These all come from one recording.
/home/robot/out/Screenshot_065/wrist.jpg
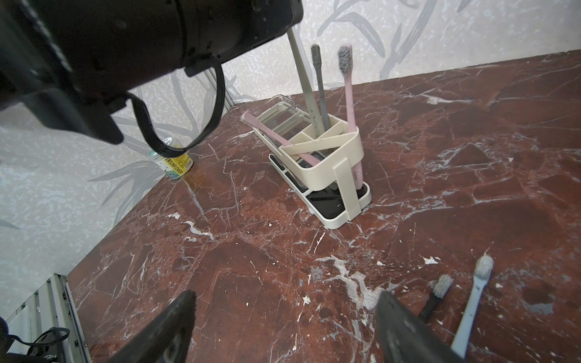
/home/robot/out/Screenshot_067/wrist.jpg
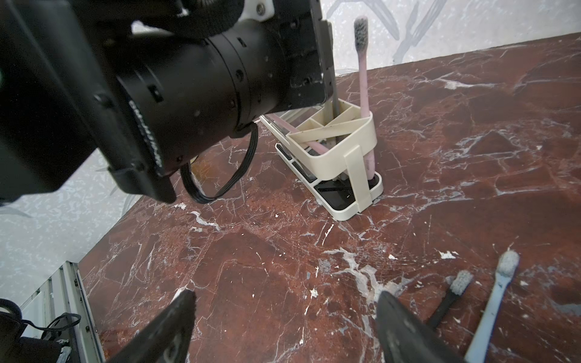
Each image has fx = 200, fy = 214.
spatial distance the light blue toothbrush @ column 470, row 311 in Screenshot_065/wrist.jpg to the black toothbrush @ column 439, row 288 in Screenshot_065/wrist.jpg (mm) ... 26
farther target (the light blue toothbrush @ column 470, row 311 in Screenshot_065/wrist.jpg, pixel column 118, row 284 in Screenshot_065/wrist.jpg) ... pixel column 118, row 284 in Screenshot_065/wrist.jpg
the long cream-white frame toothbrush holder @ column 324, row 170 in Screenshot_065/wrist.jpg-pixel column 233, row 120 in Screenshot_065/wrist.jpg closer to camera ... long cream-white frame toothbrush holder @ column 324, row 170 in Screenshot_065/wrist.jpg
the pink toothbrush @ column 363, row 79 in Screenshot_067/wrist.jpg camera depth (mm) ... 186
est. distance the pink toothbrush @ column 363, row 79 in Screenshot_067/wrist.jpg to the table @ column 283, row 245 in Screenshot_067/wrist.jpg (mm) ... 217
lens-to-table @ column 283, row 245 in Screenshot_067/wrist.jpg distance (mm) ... 295
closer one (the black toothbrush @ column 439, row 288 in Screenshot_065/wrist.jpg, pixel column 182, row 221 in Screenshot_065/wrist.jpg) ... black toothbrush @ column 439, row 288 in Screenshot_065/wrist.jpg
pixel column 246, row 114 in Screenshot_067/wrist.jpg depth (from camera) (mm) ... 122
